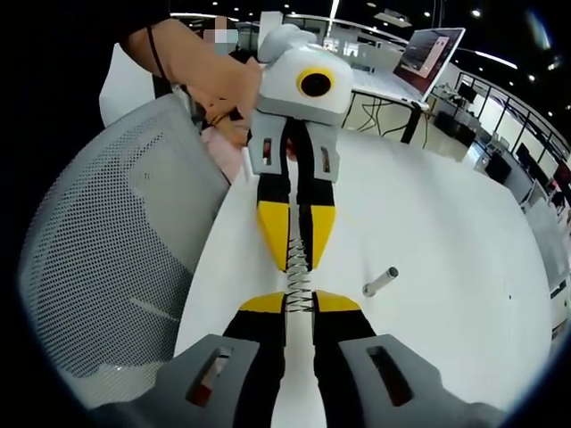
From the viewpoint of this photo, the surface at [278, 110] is 139 millimeters away.
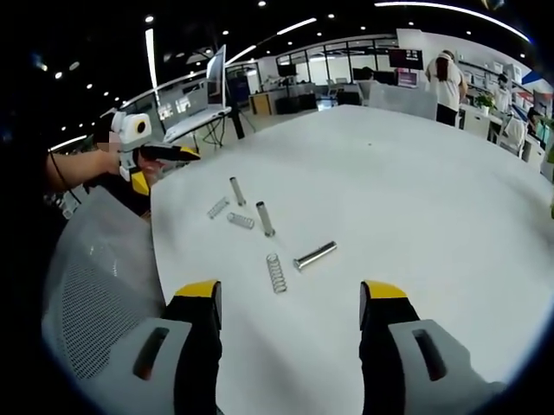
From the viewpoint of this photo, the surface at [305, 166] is 432 millimeters away.
